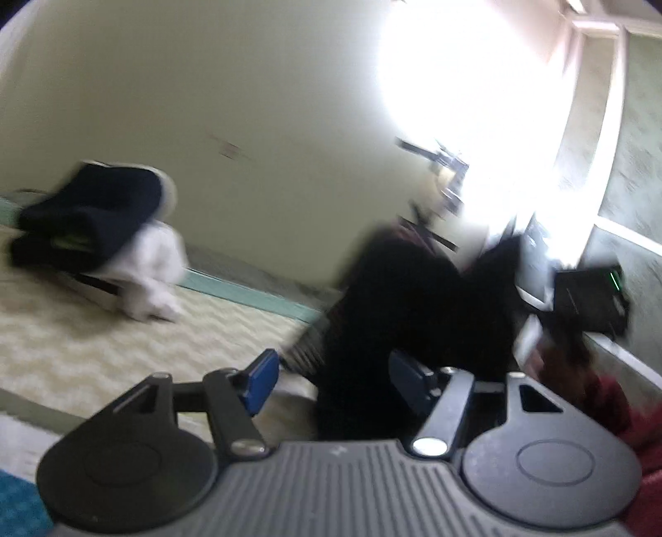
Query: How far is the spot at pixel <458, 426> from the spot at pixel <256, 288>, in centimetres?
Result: Best guess: 53.0 cm.
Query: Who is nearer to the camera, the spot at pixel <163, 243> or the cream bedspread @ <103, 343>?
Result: The cream bedspread @ <103, 343> is nearer.
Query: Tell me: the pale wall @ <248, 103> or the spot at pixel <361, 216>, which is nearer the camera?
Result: It looks like the pale wall @ <248, 103> is nearer.
